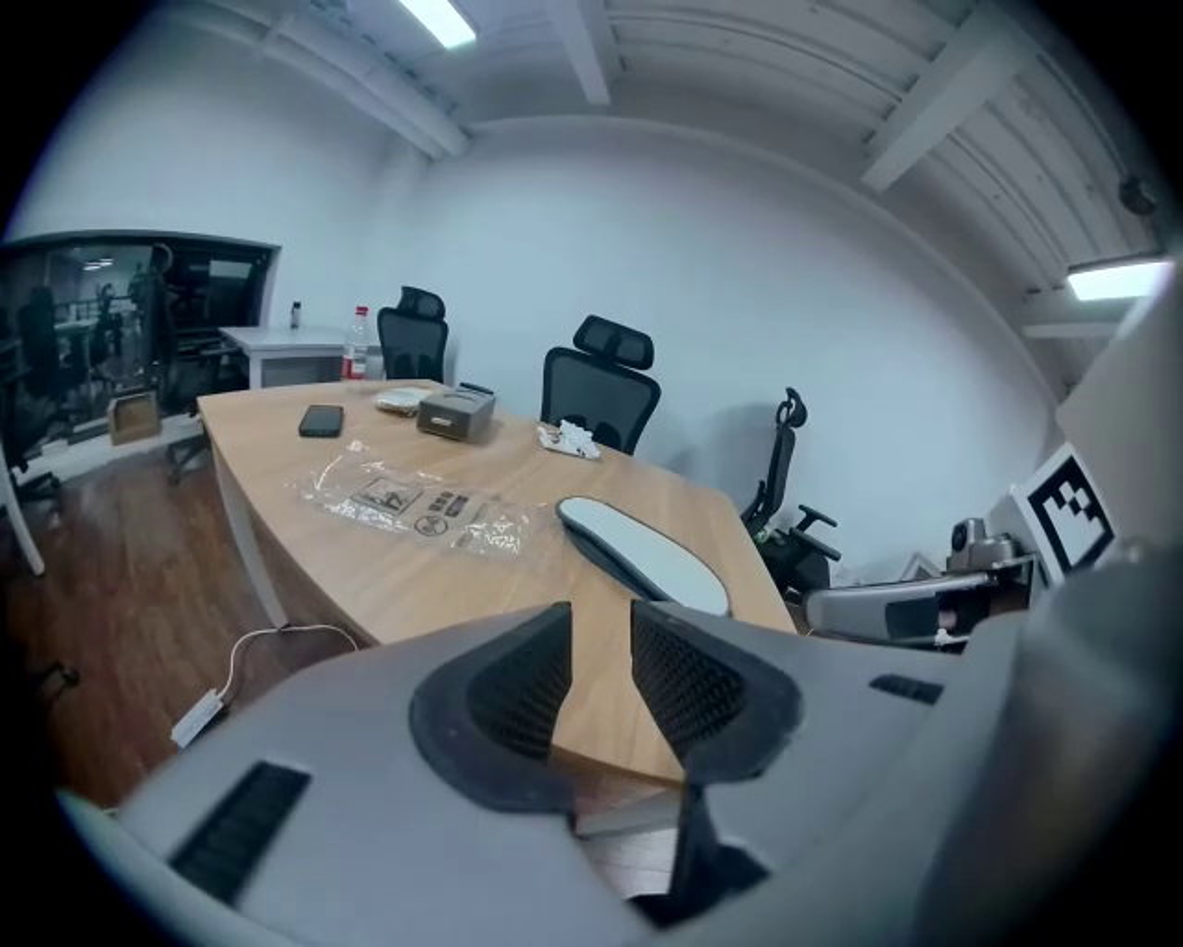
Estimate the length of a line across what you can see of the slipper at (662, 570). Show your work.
Actual span ≈ 26.4 cm
Edges: (557, 507), (731, 612)
Apparent span = √((731 - 557)² + (612 - 507)²) = 203 px
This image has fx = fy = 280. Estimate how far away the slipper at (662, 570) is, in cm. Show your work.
Depth = focal length × actual span / apparent span = 280 × 26.4 / 203 = 36.4 cm
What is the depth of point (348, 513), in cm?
26.3
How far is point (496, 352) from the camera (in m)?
1.700
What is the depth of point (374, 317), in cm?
174.6
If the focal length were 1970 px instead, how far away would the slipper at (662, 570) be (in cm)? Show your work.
Depth = focal length × actual span / apparent span = 1970 × 26.4 / 203 = 256.2 cm
